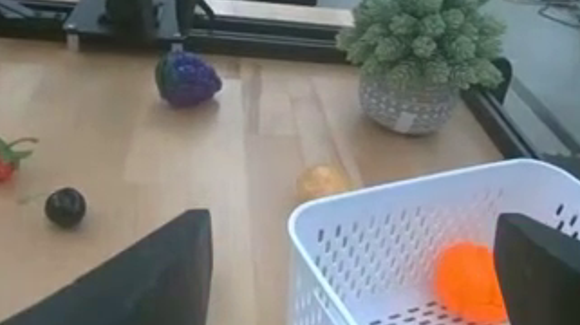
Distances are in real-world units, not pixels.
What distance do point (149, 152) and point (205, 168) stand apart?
4.9cm

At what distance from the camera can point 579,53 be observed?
10.946 feet

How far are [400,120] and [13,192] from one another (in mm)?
325

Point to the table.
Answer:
(210, 213)

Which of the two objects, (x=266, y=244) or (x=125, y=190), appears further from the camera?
(x=125, y=190)

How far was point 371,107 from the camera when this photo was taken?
54.7 cm

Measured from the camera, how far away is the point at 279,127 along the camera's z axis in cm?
53.7

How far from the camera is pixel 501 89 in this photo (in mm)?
639

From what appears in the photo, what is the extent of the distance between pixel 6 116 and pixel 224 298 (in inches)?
10.58

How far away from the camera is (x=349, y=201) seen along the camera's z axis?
0.31 metres

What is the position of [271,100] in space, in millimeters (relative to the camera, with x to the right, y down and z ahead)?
(-18, -62, 580)

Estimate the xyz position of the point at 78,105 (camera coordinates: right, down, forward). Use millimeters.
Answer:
(-187, -51, 522)

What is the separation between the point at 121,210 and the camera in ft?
1.35

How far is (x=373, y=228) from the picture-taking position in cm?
33.2

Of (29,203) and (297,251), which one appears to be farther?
(29,203)

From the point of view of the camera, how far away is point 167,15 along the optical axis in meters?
0.65

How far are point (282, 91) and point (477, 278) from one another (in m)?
0.31

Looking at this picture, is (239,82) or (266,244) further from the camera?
(239,82)
